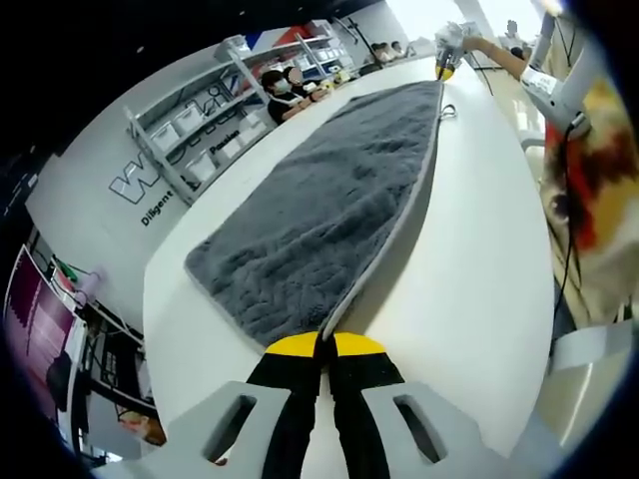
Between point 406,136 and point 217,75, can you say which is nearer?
point 406,136

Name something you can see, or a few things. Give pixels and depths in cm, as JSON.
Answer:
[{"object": "white table", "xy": [469, 279], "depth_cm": 9.9}]

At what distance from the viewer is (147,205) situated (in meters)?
1.810

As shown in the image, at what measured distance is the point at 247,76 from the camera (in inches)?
74.74

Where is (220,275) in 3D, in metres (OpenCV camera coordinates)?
(-0.122, 0.043, 0.227)

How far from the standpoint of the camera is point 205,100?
6.954 feet

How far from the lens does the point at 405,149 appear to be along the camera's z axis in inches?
8.68

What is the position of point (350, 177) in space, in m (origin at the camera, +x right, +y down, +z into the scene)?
(0.032, -0.071, 0.235)

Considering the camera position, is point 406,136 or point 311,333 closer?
point 311,333

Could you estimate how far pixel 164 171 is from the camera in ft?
6.165

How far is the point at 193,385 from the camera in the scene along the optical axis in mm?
141

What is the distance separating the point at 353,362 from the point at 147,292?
2.150 feet

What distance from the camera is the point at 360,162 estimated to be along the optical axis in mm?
246

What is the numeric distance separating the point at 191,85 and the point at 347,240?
271.8 centimetres

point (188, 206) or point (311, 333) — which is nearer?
point (311, 333)

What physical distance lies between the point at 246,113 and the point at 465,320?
3345 mm

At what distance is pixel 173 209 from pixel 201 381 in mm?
2617

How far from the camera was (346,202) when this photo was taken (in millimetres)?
203
